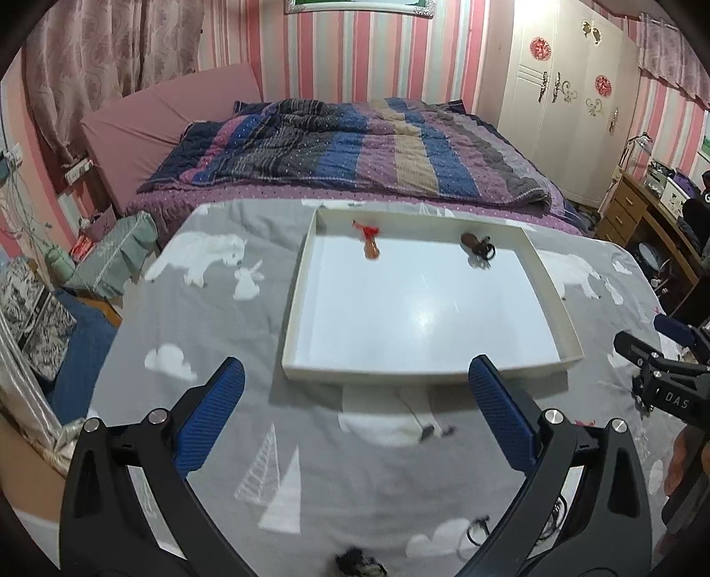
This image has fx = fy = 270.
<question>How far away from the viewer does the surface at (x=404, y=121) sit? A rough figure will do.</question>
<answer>~156 cm.</answer>
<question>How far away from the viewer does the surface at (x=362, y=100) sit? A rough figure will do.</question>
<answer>~226 cm.</answer>
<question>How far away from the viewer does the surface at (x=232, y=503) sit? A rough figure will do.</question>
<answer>~16 cm.</answer>
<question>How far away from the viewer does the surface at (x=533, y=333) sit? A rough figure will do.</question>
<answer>~29 cm.</answer>
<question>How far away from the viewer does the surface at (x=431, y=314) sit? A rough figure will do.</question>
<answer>~30 cm.</answer>
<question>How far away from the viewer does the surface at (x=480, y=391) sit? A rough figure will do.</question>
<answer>~9 cm.</answer>
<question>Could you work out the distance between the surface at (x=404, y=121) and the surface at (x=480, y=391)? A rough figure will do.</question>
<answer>~185 cm.</answer>
